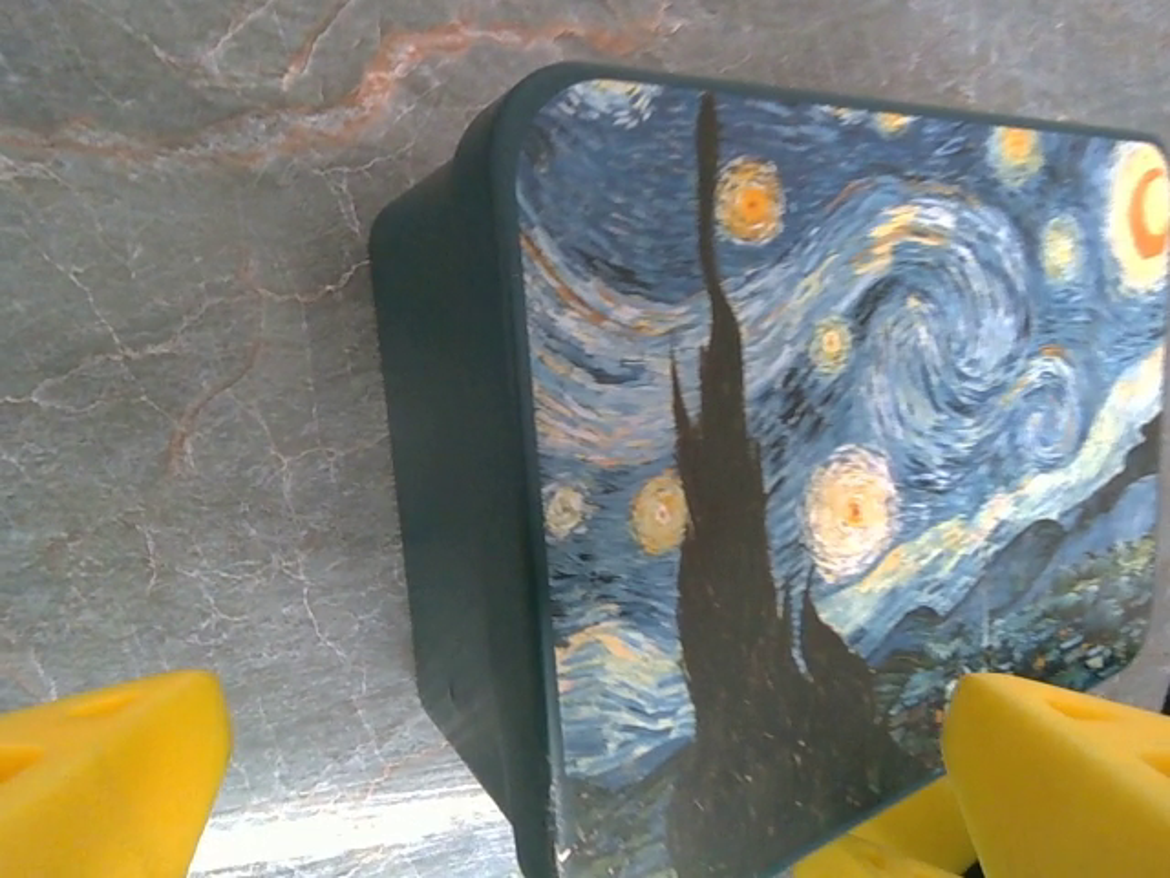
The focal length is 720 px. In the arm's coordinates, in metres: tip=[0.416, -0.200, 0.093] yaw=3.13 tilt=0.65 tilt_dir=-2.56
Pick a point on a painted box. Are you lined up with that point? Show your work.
Painted box: pixel (823, 458)
Where the gripper would land if lowered straight down: (566, 693)
Error right in the image ~ 0.048 m
Error up in the image ~ 0.029 m
Image right, in the arm's axes = (cos(yaw), sin(yaw)) = (cos(3.13), sin(3.13)) = (-1.000, 0.012)
Image up, in the arm's axes = (-sin(yaw), cos(yaw)) = (-0.012, -1.000)
Move = error right * image right + error up * image up = 0.048 * (-1.000, 0.012) + 0.029 * (-0.012, -1.000) = (-0.048, -0.028) m
Goal = tip + move = (0.416, -0.200) + (-0.048, -0.028) = (0.368, -0.228) m
Length of the move = sqrt((-0.048)**2 + (-0.028)**2) = 0.056 m
Lined up (within 0.02 m)? 0.056 >= 0.02, so no
